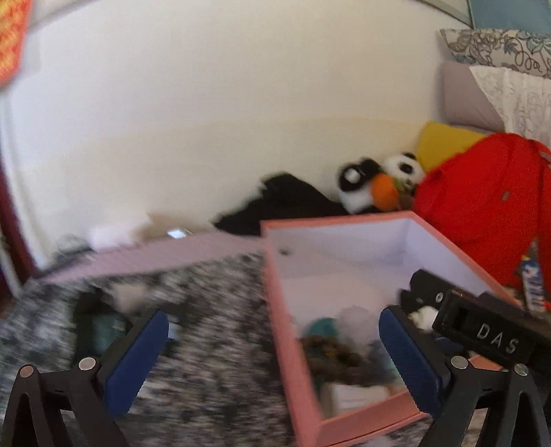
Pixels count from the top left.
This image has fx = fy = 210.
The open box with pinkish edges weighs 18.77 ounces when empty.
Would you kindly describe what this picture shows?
A gripper with dark blue pads reaches toward an open box with pinkish edges holding assorted items, on a black-and-white patterned surface, with panda plush toys, a large red fabric item and cushions near a pale wall behind it.

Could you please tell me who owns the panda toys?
Sorry, the photo can't show that.

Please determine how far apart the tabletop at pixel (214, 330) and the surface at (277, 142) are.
About 56 centimetres apart.

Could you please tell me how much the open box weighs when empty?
18.77 ounces.

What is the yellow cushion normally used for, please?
Resting or leaning on comfortably.

